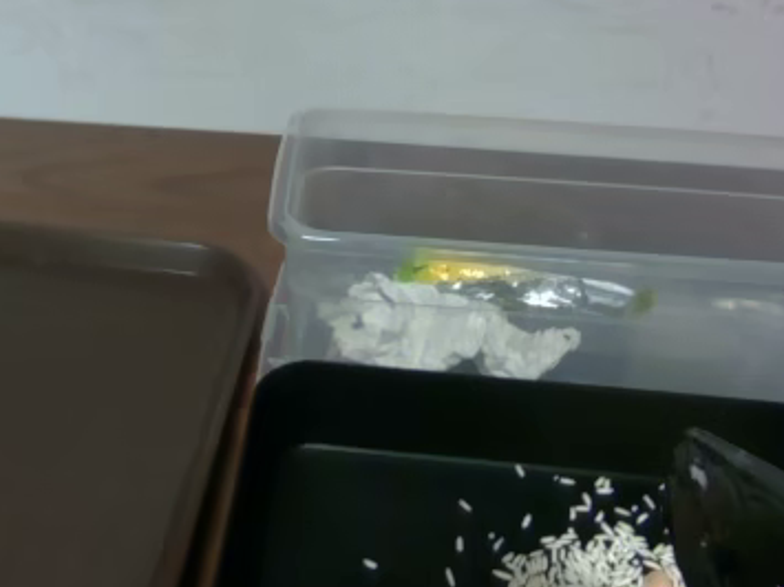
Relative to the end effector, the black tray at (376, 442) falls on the right.
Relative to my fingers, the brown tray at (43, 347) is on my left.
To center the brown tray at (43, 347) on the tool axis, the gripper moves 13.2 cm left and 13.2 cm down.
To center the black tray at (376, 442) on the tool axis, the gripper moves 3.3 cm right and 14.3 cm down.
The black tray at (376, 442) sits 31.7 cm from the camera.
